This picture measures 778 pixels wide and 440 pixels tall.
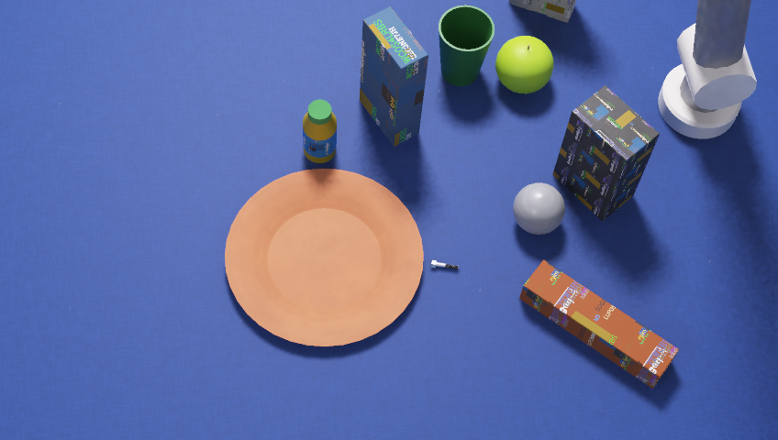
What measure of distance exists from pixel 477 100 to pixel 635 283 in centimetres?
33.5

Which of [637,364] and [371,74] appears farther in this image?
[371,74]

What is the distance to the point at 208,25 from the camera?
1.880 m

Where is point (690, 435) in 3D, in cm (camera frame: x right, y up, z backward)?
(36.5, -26.1, -162.9)

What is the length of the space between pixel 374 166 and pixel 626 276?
358 millimetres

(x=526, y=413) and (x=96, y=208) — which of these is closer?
(x=526, y=413)

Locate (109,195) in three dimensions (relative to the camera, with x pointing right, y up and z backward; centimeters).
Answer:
(-36.3, 3.2, -174.7)

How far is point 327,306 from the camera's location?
1.683m

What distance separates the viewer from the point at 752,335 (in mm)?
1694

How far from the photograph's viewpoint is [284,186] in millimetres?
1750

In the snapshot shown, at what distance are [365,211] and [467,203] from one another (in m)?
0.135

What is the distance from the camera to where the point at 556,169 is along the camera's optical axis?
1.772 metres

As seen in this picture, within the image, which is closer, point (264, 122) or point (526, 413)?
point (526, 413)

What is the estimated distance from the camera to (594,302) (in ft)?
5.453

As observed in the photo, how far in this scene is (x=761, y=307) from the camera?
1.713m

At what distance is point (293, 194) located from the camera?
174.7 cm

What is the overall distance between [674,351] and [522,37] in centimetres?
47.5
